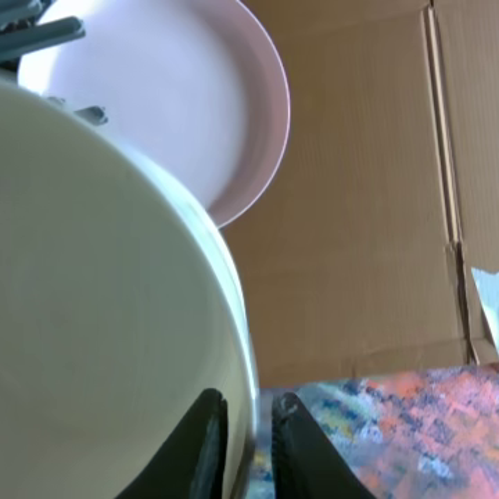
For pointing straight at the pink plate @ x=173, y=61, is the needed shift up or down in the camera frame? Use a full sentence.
For pointing at the pink plate, the required shift in the wrist image is up.
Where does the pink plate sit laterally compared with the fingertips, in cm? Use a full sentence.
Measured left/right from the fingertips, the pink plate sits 5.6 centimetres left.
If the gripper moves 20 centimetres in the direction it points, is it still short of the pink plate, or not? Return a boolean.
true
